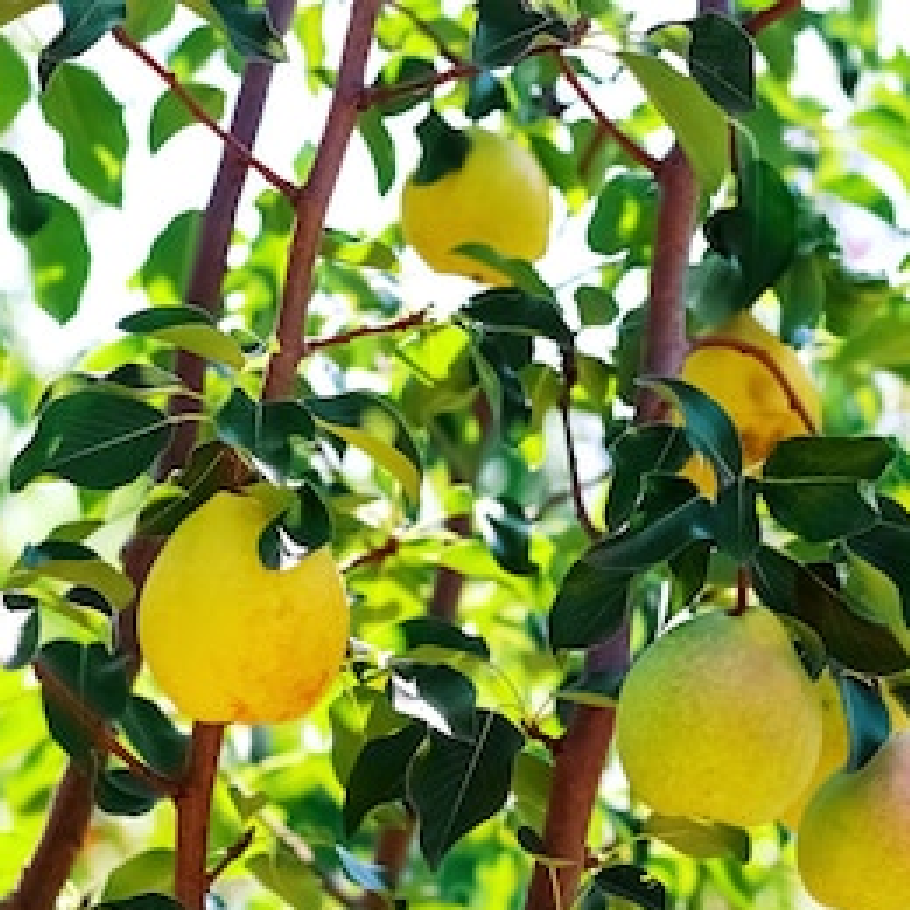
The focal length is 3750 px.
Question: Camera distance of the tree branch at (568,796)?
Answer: 146 cm or so.

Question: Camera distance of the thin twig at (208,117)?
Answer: 139 cm or so.

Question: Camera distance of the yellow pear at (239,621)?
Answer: 132 cm or so.

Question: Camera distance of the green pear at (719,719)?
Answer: 132 cm or so.

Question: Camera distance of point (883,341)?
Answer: 176 cm or so.

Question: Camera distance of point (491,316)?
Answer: 140 cm or so.

